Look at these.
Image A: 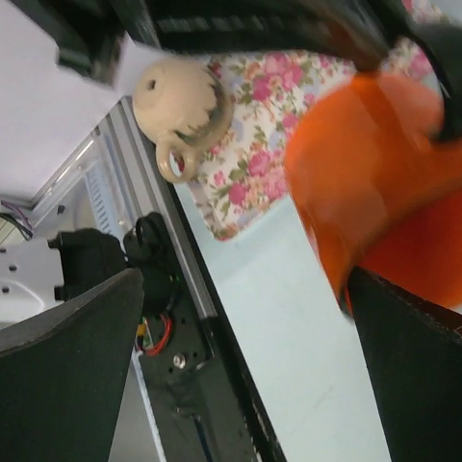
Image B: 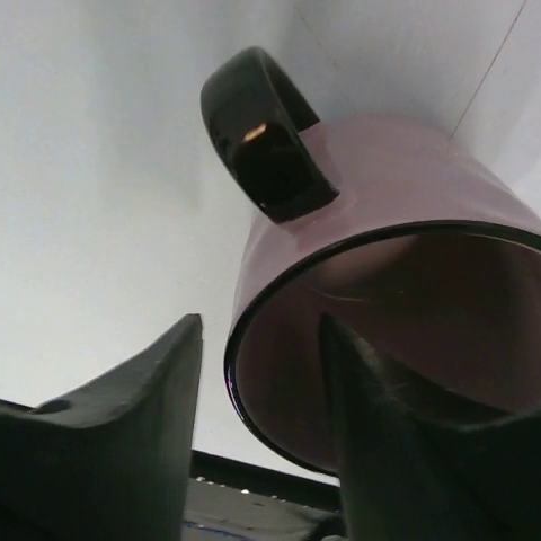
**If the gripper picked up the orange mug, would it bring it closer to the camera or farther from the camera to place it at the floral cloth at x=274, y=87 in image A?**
Farther.

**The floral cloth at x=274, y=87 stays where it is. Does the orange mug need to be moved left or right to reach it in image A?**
Left.

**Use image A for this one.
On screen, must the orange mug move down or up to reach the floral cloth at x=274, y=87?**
Up.

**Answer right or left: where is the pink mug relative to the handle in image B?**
Right.

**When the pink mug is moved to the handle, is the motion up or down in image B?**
Up.

